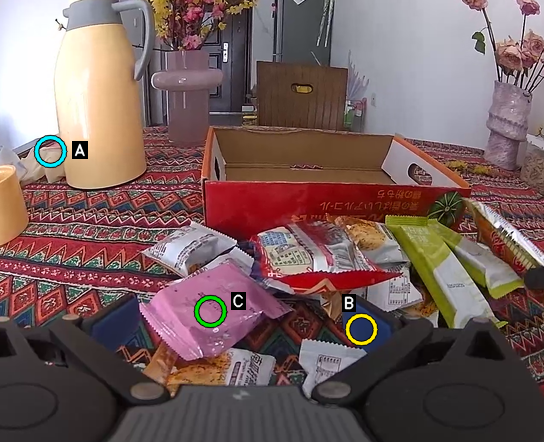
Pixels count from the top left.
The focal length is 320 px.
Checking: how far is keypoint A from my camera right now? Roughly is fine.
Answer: 46 centimeters
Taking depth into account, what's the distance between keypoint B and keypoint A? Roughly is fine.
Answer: 57 centimeters
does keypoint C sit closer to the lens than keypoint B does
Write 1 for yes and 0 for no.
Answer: 0
